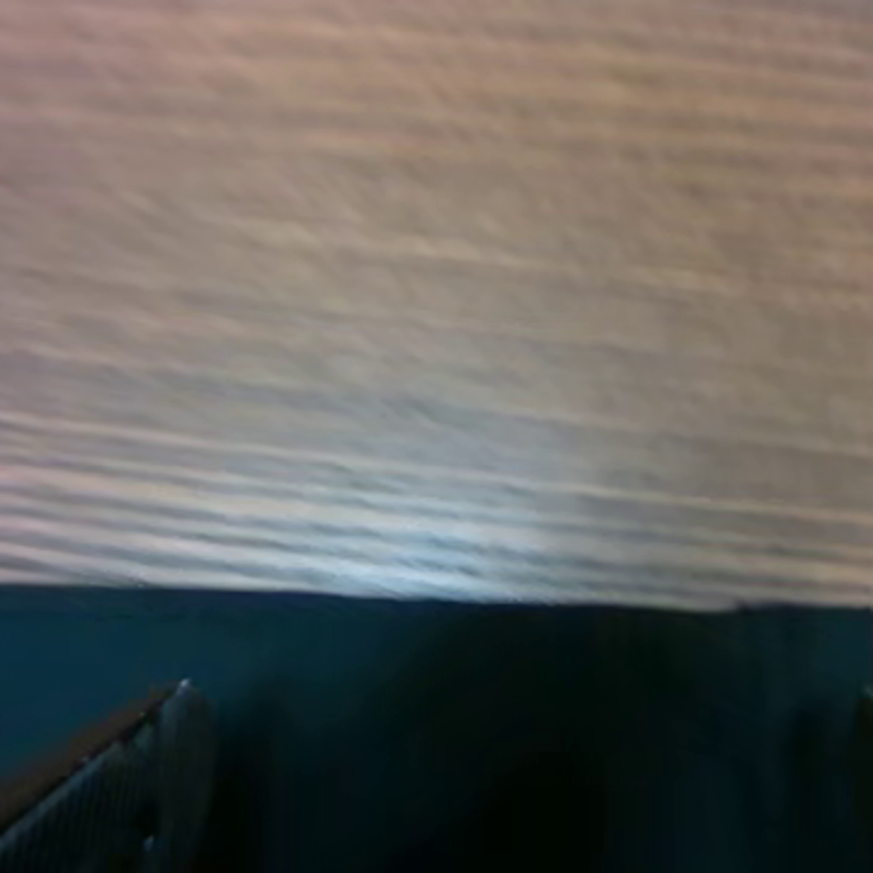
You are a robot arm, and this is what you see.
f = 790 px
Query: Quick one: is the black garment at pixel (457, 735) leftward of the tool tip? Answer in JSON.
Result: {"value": true}
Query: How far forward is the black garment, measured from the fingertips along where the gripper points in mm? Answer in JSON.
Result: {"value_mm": 21}
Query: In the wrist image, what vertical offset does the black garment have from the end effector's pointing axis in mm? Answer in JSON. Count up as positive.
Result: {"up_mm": -24}
